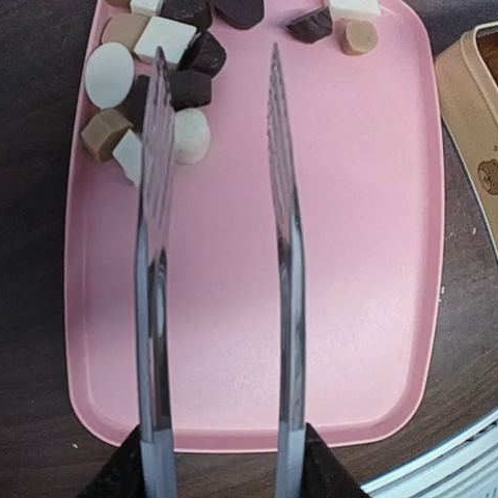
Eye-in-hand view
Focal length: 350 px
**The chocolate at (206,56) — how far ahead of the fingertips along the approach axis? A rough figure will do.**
About 13 cm.

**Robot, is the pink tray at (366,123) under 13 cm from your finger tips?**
No.

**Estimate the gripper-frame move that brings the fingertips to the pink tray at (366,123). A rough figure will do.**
9 cm right, 8 cm up, 15 cm forward.

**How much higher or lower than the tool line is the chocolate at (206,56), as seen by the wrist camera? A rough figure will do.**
12 cm up.

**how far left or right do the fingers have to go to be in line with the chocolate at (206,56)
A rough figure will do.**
1 cm left.

